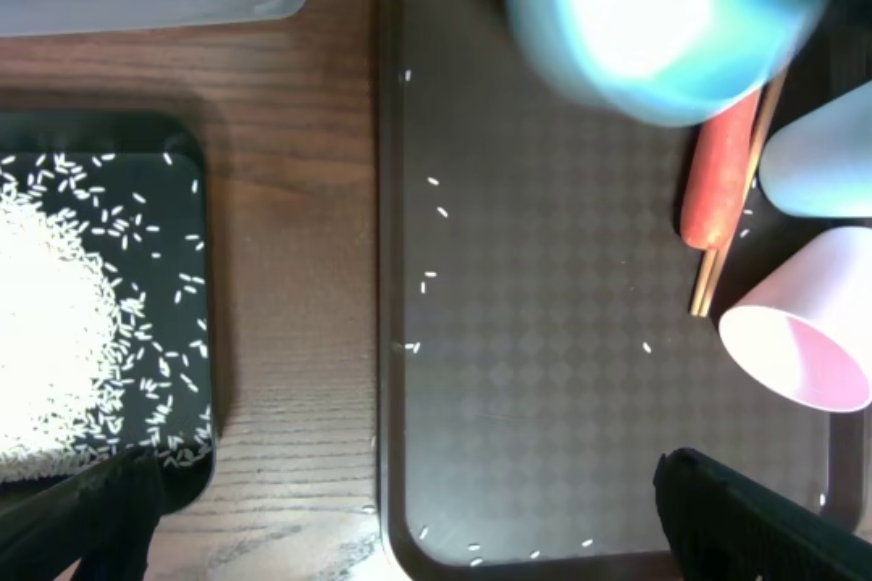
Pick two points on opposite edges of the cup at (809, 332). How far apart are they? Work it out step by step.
Physical size ~ 10.0 cm
Opposite edges: (780, 392), (862, 228)
Apparent size = sqrt((862 - 780)**2 + (392 - 228)**2) = 183 px
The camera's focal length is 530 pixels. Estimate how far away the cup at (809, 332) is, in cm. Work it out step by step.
Depth = focal length * physical size / apparent size = 530 * 10.0 / 183 = 29.0 cm
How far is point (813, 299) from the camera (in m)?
0.259
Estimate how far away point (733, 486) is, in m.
0.076
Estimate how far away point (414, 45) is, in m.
0.289
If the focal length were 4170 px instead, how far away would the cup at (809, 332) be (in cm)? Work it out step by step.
Depth = focal length * physical size / apparent size = 4170 * 10.0 / 183 = 227.9 cm
